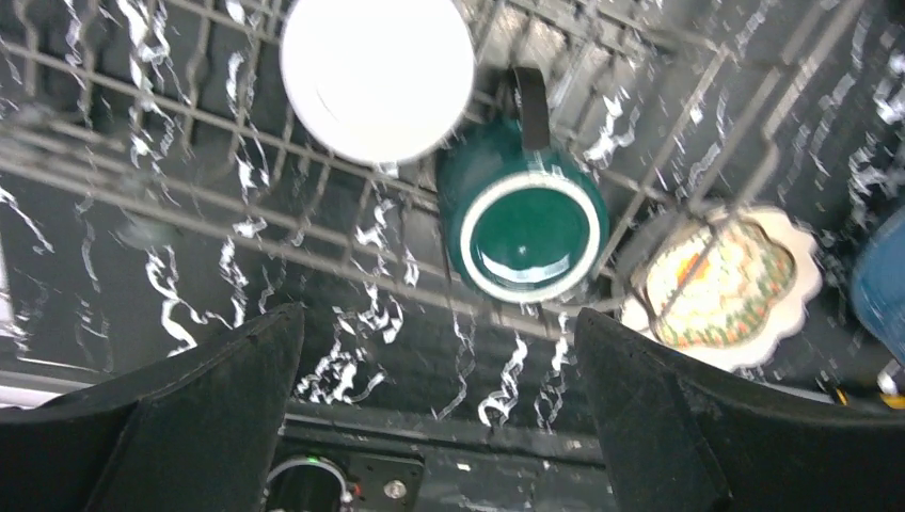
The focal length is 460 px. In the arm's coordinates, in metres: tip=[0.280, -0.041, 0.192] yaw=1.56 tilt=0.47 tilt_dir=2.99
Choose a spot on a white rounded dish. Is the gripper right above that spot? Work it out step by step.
White rounded dish: at (375, 56)
Spot straight below the gripper: (421, 183)
Offset right in the picture ≈ -0.023 m
Offset up in the picture ≈ 0.078 m
Picture right, in the arm's axes = (cos(yaw), sin(yaw)) = (cos(1.56), sin(1.56)) = (0.011, 1.000)
Picture up, in the arm's axes = (-sin(yaw), cos(yaw)) = (-1.000, 0.011)
Move = offset right × picture right + offset up × picture up = -0.023 × (0.011, 1.000) + 0.078 × (-1.000, 0.011) = (-0.078, -0.022) m
Target = tip + move = (0.280, -0.041) + (-0.078, -0.022) = (0.202, -0.063) m
Distance to move = √((-0.078)² + (-0.022)²) = 0.081 m
Lined up (within 0.02 m)? 0.081 ≥ 0.02, so no
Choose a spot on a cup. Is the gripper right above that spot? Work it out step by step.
Cup: at (523, 208)
Spot straight below the gripper: (421, 183)
Offset right in the picture ≈ 0.046 m
Offset up in the picture ≈ 0.010 m (as if seen from straight overhead; perspective puts the point's pixel below the landing spot)
Picture right, in the arm's axes = (cos(yaw), sin(yaw)) = (cos(1.56), sin(1.56)) = (0.011, 1.000)
Picture up, in the arm's axes = (-sin(yaw), cos(yaw)) = (-1.000, 0.011)
Move = offset right × picture right + offset up × picture up = 0.046 × (0.011, 1.000) + 0.010 × (-1.000, 0.011) = (-0.009, 0.046) m
Target = tip + move = (0.280, -0.041) + (-0.009, 0.046) = (0.271, 0.005) m
Distance to move = √((-0.009)² + 0.046²) = 0.047 m
Lined up (within 0.02 m)? 0.047 ≥ 0.02, so no
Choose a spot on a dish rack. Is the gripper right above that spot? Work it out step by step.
Dish rack: at (58, 152)
Spot straight below the gripper: (421, 183)
Offset right in the picture ≈ -0.229 m
Offset up in the picture ≈ 0.024 m
Picture right, in the arm's axes = (cos(yaw), sin(yaw)) = (cos(1.56), sin(1.56)) = (0.011, 1.000)
Picture up, in the arm's axes = (-sin(yaw), cos(yaw)) = (-1.000, 0.011)
Move = offset right × picture right + offset up × picture up = -0.229 × (0.011, 1.000) + 0.024 × (-1.000, 0.011) = (-0.027, -0.229) m
Target = tip + move = (0.280, -0.041) + (-0.027, -0.229) = (0.253, -0.270) m
Distance to move = √((-0.027)² + (-0.229)²) = 0.231 m
Lined up (within 0.02 m)? 0.231 ≥ 0.02, so no
